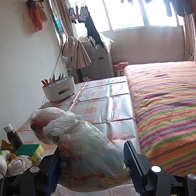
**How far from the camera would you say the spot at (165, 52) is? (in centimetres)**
about 239.0 cm

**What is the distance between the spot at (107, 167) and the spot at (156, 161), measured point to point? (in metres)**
about 0.261 m

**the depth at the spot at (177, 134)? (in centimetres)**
about 29.5 cm

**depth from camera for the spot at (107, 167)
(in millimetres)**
about 80 mm

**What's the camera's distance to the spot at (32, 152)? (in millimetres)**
about 323 mm

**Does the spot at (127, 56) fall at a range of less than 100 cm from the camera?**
no

